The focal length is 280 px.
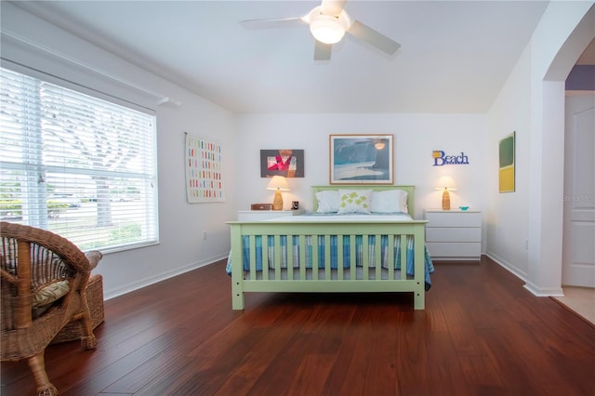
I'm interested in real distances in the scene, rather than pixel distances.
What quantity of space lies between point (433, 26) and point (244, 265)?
2834mm

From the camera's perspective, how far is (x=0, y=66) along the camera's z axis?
6.04 feet

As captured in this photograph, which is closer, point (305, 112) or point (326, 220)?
point (326, 220)

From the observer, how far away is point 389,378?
4.41 feet

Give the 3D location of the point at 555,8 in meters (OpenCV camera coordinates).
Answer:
(2.13, -1.56, 2.32)

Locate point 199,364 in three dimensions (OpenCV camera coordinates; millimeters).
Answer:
(-518, 881, 1485)

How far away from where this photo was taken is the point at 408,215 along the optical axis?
3.63m

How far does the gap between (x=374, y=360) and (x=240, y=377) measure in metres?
0.70

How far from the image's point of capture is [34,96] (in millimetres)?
2043

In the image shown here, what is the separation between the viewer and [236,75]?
11.0ft

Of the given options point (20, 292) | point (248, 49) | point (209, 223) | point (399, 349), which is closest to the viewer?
point (20, 292)

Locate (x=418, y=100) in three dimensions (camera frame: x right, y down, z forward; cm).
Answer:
(168, -134, 389)

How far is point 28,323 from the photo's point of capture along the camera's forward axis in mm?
1210

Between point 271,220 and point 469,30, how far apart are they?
268cm

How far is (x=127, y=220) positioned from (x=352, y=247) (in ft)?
7.10

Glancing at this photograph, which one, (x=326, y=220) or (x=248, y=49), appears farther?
(x=248, y=49)

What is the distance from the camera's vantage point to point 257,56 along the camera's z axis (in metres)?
3.04

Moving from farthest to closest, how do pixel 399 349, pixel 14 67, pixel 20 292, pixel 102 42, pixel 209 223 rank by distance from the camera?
pixel 209 223, pixel 102 42, pixel 14 67, pixel 399 349, pixel 20 292

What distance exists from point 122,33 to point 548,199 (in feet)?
12.8

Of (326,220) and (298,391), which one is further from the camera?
(326,220)

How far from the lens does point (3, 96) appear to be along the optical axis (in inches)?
73.7

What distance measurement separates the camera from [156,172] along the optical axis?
119 inches

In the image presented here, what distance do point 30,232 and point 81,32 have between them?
194 centimetres
